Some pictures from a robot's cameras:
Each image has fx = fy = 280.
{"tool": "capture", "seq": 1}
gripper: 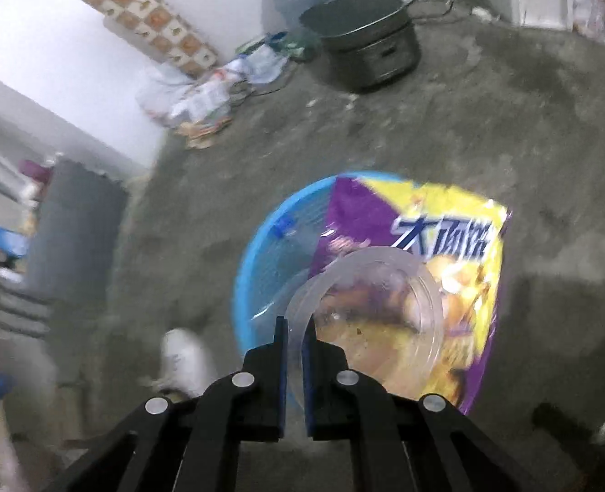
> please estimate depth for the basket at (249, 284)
roughly 31.6 cm
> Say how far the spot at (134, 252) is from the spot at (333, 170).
roughly 78.0 cm
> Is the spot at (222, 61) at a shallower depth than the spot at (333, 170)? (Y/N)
N
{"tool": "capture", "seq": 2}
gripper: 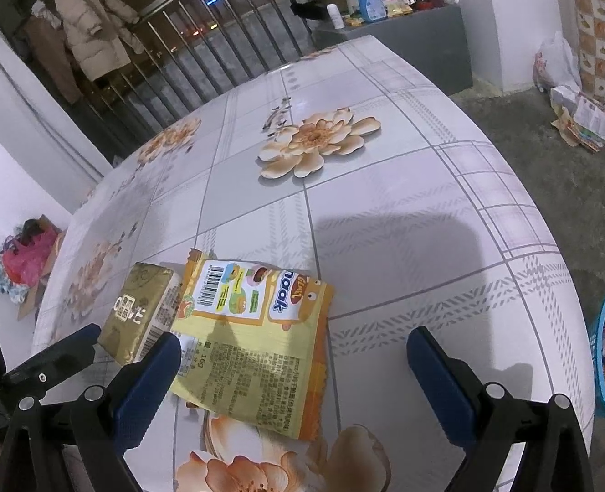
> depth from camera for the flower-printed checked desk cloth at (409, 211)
roughly 15.5 cm
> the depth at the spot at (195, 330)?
roughly 14.7 cm
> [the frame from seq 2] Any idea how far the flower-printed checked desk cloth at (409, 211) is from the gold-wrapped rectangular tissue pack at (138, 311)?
roughly 18.0 cm
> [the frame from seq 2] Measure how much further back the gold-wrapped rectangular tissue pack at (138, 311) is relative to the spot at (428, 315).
roughly 3.9 cm
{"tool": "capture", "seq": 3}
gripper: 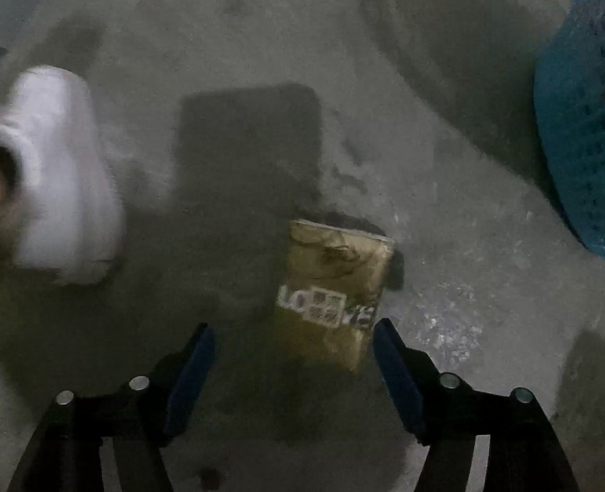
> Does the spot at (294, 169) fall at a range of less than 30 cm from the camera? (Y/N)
Y
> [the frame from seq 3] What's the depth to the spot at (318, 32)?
roughly 14.4 cm
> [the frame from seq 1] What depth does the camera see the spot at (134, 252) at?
roughly 90.5 cm
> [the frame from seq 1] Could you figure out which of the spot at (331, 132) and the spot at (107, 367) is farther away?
the spot at (107, 367)
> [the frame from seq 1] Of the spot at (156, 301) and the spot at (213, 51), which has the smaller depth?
the spot at (156, 301)
